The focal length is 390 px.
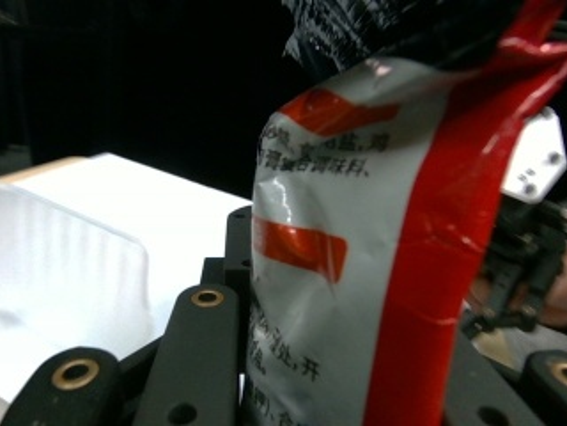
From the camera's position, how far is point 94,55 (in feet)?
4.27

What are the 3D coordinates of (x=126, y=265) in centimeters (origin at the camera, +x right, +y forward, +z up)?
(-8.9, 21.2, -3.0)

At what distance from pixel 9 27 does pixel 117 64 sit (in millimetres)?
358

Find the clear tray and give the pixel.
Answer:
(6, 267)

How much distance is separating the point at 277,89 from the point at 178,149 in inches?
17.86

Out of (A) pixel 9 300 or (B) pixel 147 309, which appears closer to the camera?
(B) pixel 147 309

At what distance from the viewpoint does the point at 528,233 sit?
282 mm

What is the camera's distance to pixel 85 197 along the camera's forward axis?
1.391 feet

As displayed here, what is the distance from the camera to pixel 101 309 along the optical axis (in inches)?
9.00

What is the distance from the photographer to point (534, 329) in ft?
0.85

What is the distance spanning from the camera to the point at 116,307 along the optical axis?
225mm

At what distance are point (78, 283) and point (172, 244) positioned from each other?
157 mm

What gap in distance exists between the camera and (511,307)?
0.27 metres

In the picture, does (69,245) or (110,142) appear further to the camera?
(110,142)

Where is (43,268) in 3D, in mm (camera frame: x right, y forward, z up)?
(-154, 232, -36)

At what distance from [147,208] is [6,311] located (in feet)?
0.67

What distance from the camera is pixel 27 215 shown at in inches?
8.77

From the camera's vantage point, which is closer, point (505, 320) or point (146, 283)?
point (146, 283)
